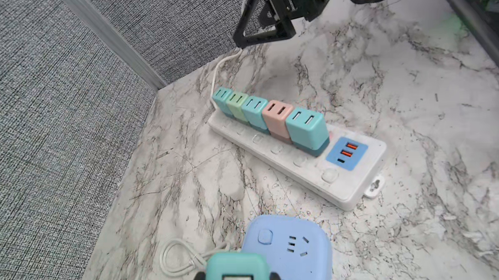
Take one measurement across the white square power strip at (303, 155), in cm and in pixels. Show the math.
Real span ≈ 27.7 cm
Edge pixels: (210, 125), (384, 182)
Span in pixels = √((384 − 210)² + (182 − 125)²) = 183 px
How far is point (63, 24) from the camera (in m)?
0.547
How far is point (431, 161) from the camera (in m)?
0.220
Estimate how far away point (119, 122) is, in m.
0.626
